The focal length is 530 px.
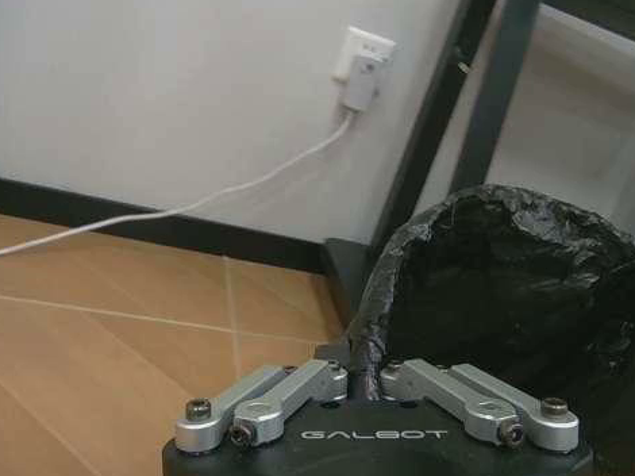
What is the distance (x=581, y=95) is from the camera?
3.180ft

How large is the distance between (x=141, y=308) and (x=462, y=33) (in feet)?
1.944

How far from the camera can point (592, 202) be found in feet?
3.511

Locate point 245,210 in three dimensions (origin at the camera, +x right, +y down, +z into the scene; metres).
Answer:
(-0.124, -0.048, 0.922)

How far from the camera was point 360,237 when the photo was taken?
3.249 feet

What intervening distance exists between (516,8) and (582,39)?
0.384 m

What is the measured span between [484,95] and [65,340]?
58.0cm

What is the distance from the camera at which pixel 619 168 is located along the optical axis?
3.454ft

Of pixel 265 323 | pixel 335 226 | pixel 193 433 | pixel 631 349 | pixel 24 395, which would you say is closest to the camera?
pixel 193 433

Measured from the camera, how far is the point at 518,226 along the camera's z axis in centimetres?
23.8

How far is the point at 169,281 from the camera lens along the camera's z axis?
2.669 ft

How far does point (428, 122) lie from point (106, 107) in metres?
0.490

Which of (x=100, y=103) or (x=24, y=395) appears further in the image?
(x=100, y=103)

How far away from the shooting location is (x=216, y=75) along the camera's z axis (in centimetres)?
82.4

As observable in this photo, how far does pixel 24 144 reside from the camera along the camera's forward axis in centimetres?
80.9

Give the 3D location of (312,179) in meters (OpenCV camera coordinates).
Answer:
(-0.008, -0.102, 0.925)

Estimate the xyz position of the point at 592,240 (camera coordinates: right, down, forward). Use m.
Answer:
(0.127, 0.001, 0.243)

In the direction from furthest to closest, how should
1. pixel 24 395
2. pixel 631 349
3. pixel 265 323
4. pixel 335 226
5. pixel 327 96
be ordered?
pixel 335 226 > pixel 327 96 > pixel 265 323 > pixel 24 395 > pixel 631 349

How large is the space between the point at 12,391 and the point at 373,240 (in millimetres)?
551

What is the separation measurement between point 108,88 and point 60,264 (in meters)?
0.270

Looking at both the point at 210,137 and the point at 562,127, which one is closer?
the point at 210,137

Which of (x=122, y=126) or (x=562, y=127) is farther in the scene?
(x=562, y=127)

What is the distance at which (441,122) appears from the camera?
79.8 centimetres
